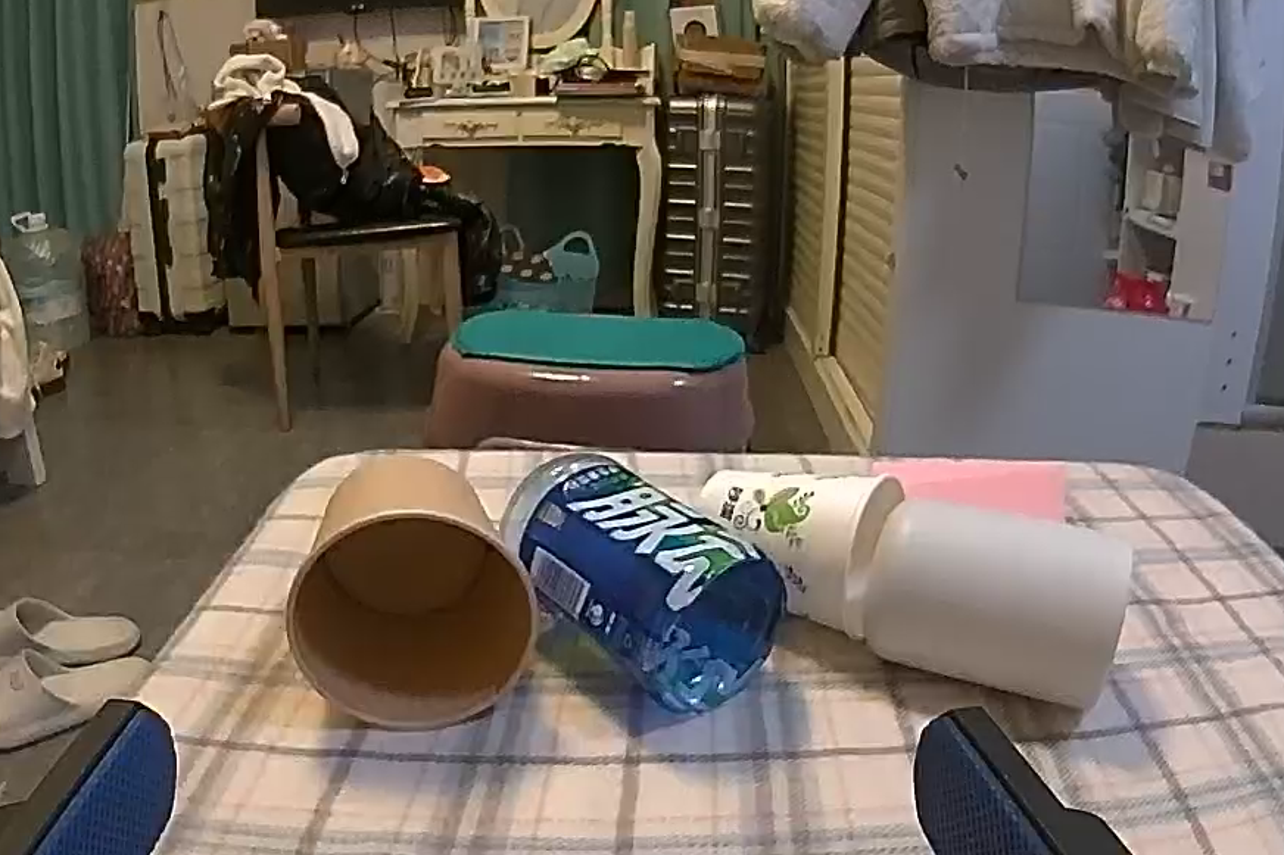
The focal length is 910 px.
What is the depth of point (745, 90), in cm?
228.5
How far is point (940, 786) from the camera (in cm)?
10.0
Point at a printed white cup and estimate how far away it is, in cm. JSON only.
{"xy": [791, 520], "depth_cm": 36.4}
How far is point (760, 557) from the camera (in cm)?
31.6
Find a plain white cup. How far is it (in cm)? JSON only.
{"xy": [996, 602], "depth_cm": 30.4}
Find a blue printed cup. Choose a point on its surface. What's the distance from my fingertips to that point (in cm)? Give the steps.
Where the fingertips would meet: pixel (540, 689), depth ~ 13.1 cm
Blue printed cup: pixel (651, 579), depth ~ 31.2 cm
Forward = object depth - fingertip depth = 31.2 - 13.1 = 18.1 cm
Right of the fingertips ~ 3.8 cm
Down from the fingertips ~ 0.9 cm
Straight-line distance = sqrt(forward**2 + right**2 + down**2) = sqrt(18.1**2 + 3.8**2 + 0.9**2) = 18.5 cm
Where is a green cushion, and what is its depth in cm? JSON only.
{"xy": [601, 340], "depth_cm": 96.2}
